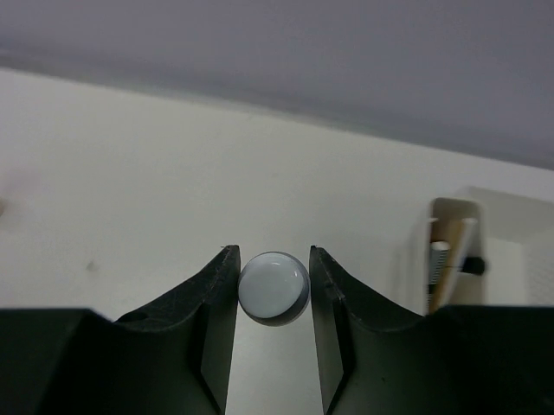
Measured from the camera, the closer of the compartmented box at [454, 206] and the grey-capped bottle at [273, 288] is the grey-capped bottle.
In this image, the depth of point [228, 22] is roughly 398 millimeters.
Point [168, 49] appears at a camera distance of 455 millimeters.
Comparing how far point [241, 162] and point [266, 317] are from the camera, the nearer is point [266, 317].
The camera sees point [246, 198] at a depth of 427 millimeters.
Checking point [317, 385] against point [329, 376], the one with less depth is point [329, 376].
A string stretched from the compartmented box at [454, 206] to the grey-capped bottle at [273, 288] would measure 226 millimeters.
